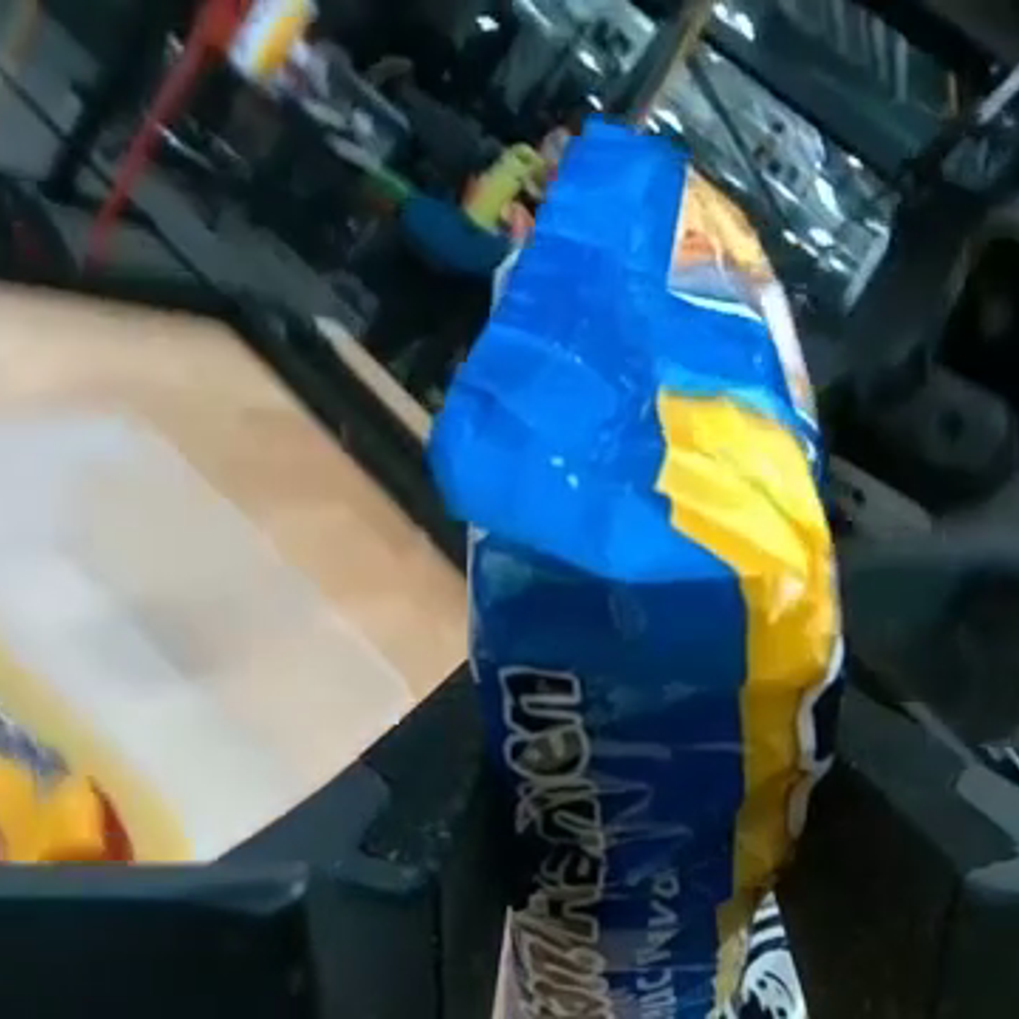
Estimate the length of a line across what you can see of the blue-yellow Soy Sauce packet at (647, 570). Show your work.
Real span ≈ 2.9 cm
Edge pixels: (470, 599), (830, 542)
Span in pixels = √((830 - 470)² + (599 - 542)²) = 364 px
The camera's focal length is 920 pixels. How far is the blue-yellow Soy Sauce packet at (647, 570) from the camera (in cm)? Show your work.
Distance from the camera = focal length × real span / span in pixels = 920 × 2.9 / 364 = 7.3 cm
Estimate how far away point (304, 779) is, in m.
0.411
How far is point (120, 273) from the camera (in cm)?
60.3
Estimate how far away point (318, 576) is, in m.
0.541
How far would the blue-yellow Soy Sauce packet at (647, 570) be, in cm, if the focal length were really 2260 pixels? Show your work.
Distance from the camera = focal length × real span / span in pixels = 2260 × 2.9 / 364 = 18.0 cm
